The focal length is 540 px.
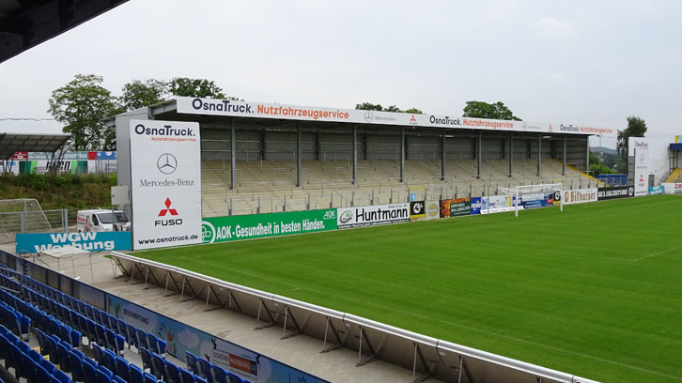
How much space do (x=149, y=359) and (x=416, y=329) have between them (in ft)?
20.3

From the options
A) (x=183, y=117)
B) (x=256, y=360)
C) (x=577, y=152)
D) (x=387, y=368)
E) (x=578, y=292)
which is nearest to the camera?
(x=256, y=360)

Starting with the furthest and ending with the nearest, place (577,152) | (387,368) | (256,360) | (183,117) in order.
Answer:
(577,152) → (183,117) → (387,368) → (256,360)

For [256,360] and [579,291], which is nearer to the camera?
[256,360]

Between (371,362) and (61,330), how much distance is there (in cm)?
573

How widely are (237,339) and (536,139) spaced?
5691cm

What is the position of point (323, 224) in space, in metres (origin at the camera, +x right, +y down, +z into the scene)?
(-0.97, 1.88, 30.72)

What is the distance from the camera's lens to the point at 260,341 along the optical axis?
1224 cm

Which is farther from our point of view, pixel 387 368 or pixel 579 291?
pixel 579 291

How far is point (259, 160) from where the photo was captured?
42.1 m

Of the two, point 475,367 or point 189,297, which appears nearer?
point 475,367

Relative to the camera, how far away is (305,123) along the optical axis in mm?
41356

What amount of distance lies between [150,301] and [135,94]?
1907 inches

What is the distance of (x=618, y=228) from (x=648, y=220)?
5.54 metres

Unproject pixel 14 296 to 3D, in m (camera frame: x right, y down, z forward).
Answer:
(-7.46, 2.40, 12.58)

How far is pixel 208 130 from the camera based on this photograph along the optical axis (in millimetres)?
39967

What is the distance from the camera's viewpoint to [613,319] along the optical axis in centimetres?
1299

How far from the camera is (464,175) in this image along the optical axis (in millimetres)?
52400

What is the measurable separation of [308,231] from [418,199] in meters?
12.8

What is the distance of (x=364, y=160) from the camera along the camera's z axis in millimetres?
48053

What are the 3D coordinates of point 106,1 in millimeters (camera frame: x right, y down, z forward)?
(-3579, -2906, 8412)

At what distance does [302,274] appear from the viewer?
62.2 ft

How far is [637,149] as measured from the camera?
5692 cm
